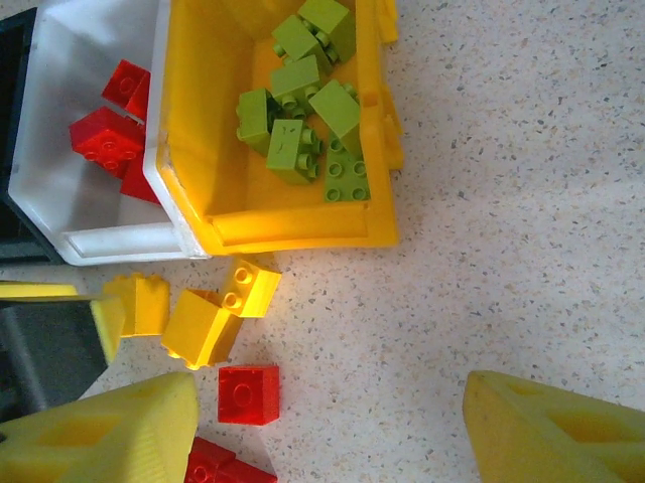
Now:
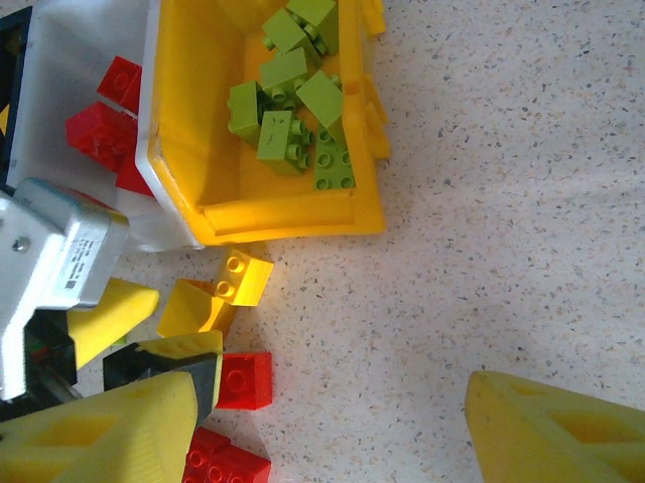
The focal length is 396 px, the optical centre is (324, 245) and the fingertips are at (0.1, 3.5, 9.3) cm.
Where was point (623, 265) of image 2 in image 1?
[641, 283]
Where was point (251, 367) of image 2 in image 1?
[259, 381]
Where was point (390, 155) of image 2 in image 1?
[402, 166]
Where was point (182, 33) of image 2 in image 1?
[193, 39]
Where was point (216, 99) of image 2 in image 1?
[224, 105]
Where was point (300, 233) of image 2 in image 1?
[310, 245]
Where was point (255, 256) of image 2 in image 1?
[262, 266]
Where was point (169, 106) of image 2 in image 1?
[178, 113]
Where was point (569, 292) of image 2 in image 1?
[586, 309]
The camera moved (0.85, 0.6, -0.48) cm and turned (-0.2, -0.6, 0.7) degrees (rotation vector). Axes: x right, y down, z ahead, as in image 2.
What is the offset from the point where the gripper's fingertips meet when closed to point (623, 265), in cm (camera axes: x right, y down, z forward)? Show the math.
Same point in image 1: (641, 283)
Lens distortion: small
Without the rotation = (641, 283) rotated by (0.2, 0.6, -0.7) degrees = (648, 278)
Parallax in x = 648 - 623 = 25 px
Pixels from centre = 648 - 324 = 324 px
Depth = (focal length * move right - pixels from centre * move ahead) / parallax = (396 * 0.85 - 324 * (-0.48)) / 25 = (336.6 - (-155.52)) / 25 = 492.12 / 25 = 19.7 cm
Right of the camera ≈ 15.1 cm
Down from the camera ≈ 1.0 cm
Offset = (right, down, depth) - fingertips = (15.1, 1.0, 19.7) - (0.1, 3.5, 9.3) = (15.0, -2.5, 10.4) cm
Would closing now pinch that exact spot? no
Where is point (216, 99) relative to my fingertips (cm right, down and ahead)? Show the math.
Same point in image 1: (224, 105)
Lens distortion: small
Without the rotation = (224, 105) rotated by (0.2, 0.6, -0.7) degrees = (227, 105)
Parallax in x = 227 - 216 = 11 px
Pixels from centre = 227 - 324 = -97 px
Depth = (focal length * move right - pixels from centre * move ahead) / parallax = (396 * 0.85 - (-97) * (-0.48)) / 11 = (336.6 - 46.56) / 11 = 290.04 / 11 = 26.4 cm
Right of the camera ≈ -7.2 cm
Down from the camera ≈ -9.9 cm
Offset = (right, down, depth) - fingertips = (-7.2, -9.9, 26.4) - (0.1, 3.5, 9.3) = (-7.3, -13.4, 17.1) cm
Would closing now pinch that exact spot? no
